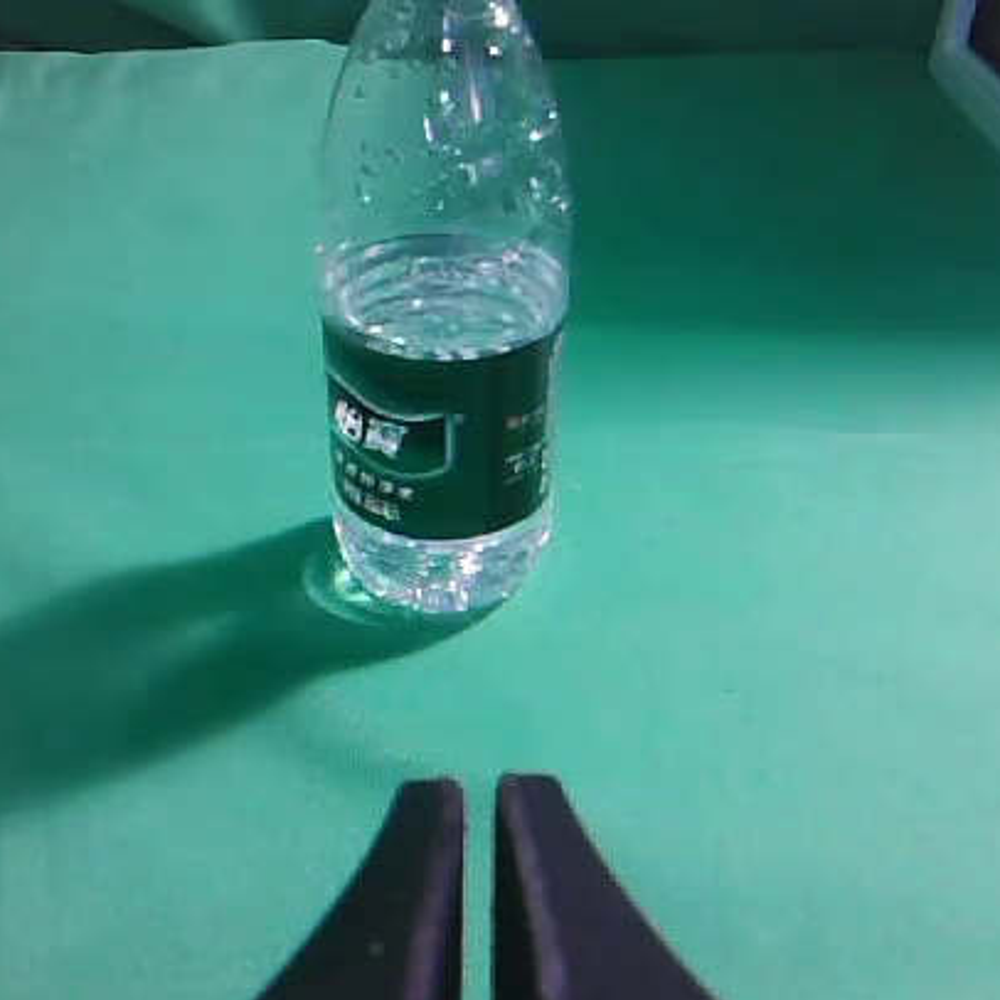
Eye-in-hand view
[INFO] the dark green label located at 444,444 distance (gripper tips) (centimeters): 17
